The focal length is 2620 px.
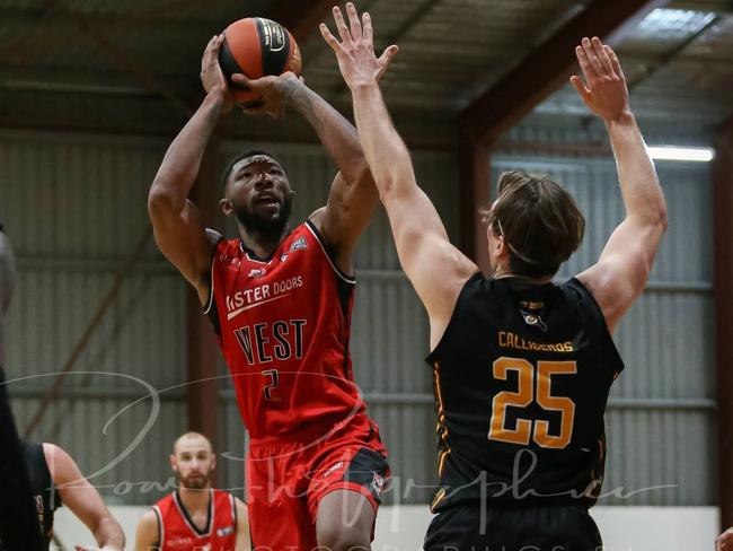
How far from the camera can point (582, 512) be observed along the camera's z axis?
760cm

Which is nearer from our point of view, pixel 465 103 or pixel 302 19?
pixel 302 19

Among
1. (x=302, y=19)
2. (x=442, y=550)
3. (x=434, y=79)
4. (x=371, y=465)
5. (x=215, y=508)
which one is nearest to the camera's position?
(x=442, y=550)

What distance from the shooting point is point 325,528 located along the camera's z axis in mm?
11301

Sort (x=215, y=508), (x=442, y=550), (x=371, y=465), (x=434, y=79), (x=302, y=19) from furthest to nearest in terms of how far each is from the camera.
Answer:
(x=434, y=79)
(x=302, y=19)
(x=215, y=508)
(x=371, y=465)
(x=442, y=550)

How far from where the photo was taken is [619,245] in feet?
26.4

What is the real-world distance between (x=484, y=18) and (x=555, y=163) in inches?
201

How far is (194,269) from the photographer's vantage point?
12.8m

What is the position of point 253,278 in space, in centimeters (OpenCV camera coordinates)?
(-54, 1, 1245)

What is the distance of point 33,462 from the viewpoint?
47.6 feet

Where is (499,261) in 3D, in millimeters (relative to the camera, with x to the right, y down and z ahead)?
(396, -42, 7813)

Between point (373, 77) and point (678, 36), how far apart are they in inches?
1072

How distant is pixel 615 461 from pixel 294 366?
25.7 meters

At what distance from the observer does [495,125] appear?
118ft

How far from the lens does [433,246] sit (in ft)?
24.6

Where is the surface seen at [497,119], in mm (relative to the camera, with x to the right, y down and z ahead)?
(1803, -2143, 35913)

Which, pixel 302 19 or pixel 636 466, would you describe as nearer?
pixel 302 19

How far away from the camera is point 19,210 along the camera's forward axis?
1344 inches

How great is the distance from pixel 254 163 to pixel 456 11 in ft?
67.8

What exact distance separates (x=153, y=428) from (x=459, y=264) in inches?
1073

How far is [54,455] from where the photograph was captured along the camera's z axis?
14.5 metres

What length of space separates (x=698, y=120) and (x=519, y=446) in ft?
106

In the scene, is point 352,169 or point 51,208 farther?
point 51,208
